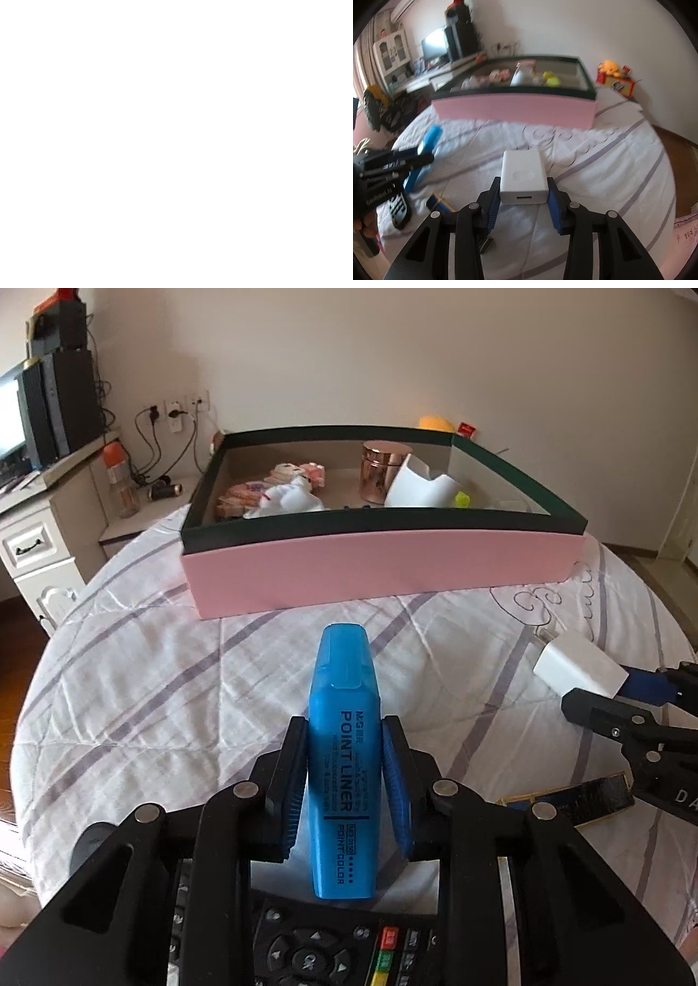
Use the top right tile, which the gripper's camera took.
> The white rectangular plastic charger block at (522,175) less wide than 0.047 meters? (Y/N)
Y
